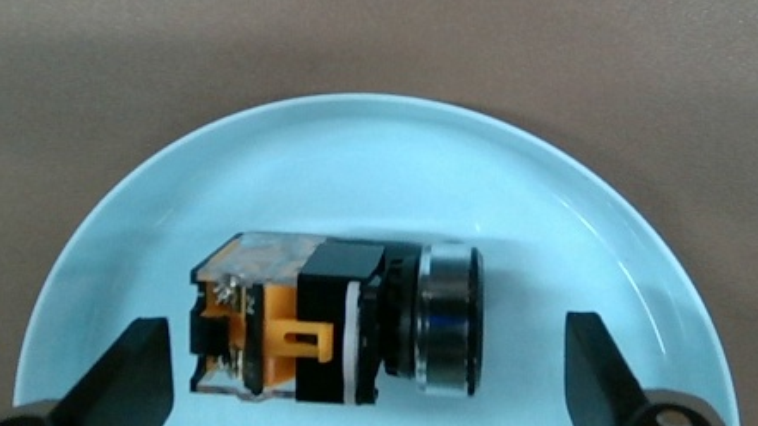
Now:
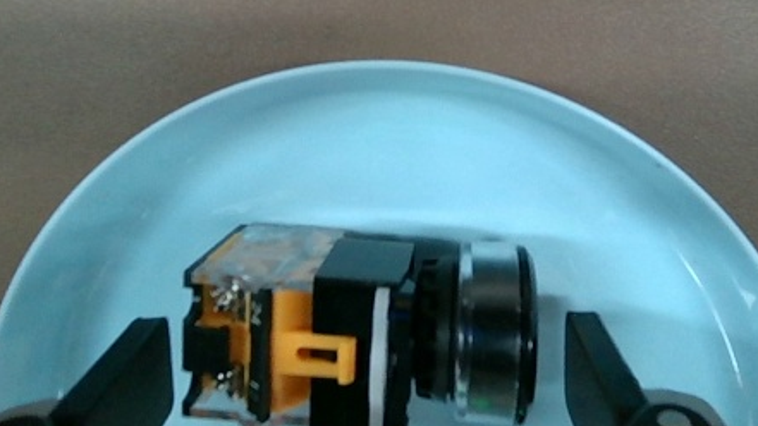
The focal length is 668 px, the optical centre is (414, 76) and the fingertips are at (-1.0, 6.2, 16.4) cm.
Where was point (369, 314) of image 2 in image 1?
[342, 304]
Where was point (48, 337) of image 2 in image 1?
[76, 333]
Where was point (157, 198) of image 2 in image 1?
[167, 212]
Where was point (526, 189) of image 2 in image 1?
[482, 200]
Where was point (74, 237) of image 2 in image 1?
[96, 246]
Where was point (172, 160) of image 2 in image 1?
[180, 179]
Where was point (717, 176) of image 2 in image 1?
[644, 186]
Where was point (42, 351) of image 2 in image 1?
[68, 345]
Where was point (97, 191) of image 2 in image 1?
[115, 207]
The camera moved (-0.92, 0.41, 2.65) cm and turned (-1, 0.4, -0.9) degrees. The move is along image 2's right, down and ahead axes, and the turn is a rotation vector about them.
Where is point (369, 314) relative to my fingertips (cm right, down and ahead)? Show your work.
Match in image 1: (342, 304)
Lens distortion: small
With the camera's turn undone = (342, 304) rotated by (1, -0.4, 0.9) degrees = (334, 290)
Parallax in x = 334 − 369 = -35 px
Pixels from centre = 334 − 414 = -80 px
Depth = (focal length × move right − pixels from centre × move ahead) / parallax = (668 × (-0.92) − (-80) × 2.65) / (-35) = (-614.56 − (-212)) / (-35) = -402.56 / (-35) = 11.5 cm
Right of the camera = (x − centre x) × depth / focal length = (369 − 414) × 11.5 / 668 = -0.8 cm
Down from the camera = (y − centre y) × depth / focal length = (314 − 76) × 11.5 / 668 = 4.1 cm
Offset = (right, down, depth) − fingertips = (-0.8, 4.1, 11.5) − (-1.0, 6.2, 16.4) = (0.2, -2.1, -4.9) cm
Would closing now pinch that exact spot? no
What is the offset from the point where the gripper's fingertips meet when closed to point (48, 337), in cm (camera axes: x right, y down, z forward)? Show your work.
Match in image 1: (76, 333)
Lens distortion: small
With the camera's turn undone = (76, 333) rotated by (1, -0.4, 0.9) degrees = (68, 315)
Parallax in y = 315 − 337 = -22 px
Pixels from centre = 315 − 76 = 239 px
Depth = (focal length × move down − pixels from centre × move ahead) / parallax = (668 × 0.41 − 239 × 2.65) / (-22) = (273.88 − 633.35) / (-22) = -359.47 / (-22) = 16.3 cm
Right of the camera = (x − centre x) × depth / focal length = (48 − 414) × 16.3 / 668 = -8.9 cm
Down from the camera = (y − centre y) × depth / focal length = (337 − 76) × 16.3 / 668 = 6.4 cm
Offset = (right, down, depth) − fingertips = (-8.9, 6.4, 16.3) − (-1.0, 6.2, 16.4) = (-7.9, 0.2, -0.1) cm
Would closing now pinch that exact spot? no
